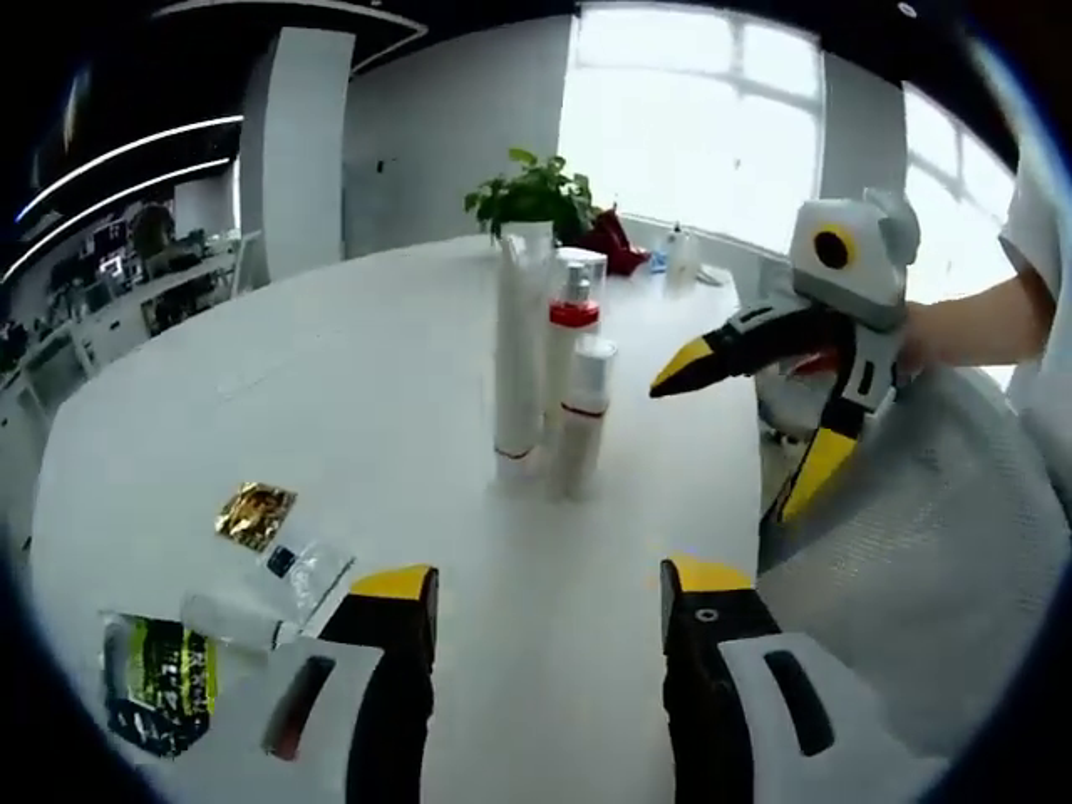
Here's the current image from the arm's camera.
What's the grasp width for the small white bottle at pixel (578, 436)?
27 mm
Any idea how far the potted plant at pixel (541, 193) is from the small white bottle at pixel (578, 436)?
822 mm
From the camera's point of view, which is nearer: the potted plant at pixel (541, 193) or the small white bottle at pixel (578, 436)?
the small white bottle
